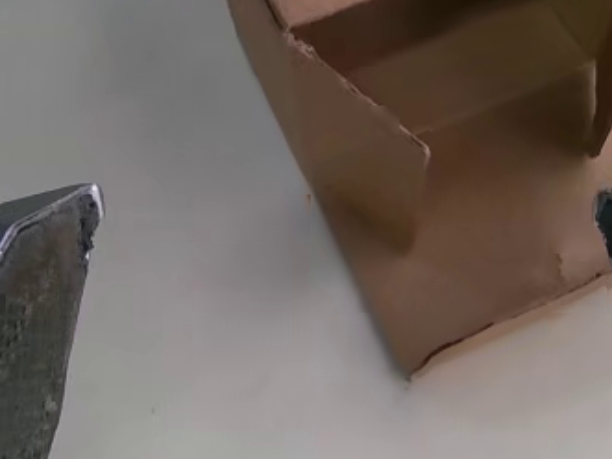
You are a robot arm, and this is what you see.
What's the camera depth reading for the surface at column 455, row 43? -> About 237mm.
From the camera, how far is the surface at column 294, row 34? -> About 169mm.
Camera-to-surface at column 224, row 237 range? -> About 222mm.
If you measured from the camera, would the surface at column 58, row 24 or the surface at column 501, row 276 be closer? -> The surface at column 501, row 276.
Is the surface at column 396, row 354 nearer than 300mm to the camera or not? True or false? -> True.
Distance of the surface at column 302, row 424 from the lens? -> About 195mm.
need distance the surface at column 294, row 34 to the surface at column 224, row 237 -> About 75mm.
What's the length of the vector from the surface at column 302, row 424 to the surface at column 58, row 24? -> About 177mm.
